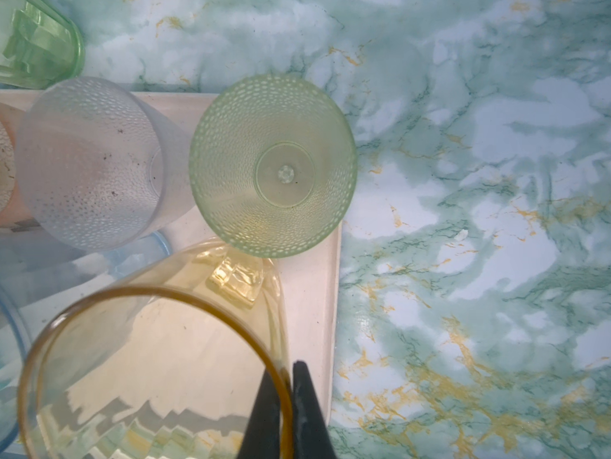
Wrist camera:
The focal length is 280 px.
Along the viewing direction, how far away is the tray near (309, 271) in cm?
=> 22.8 centimetres
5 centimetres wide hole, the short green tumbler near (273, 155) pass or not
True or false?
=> false
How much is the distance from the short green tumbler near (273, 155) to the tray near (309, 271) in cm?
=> 12.6 centimetres
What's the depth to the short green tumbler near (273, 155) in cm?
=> 12.4 centimetres
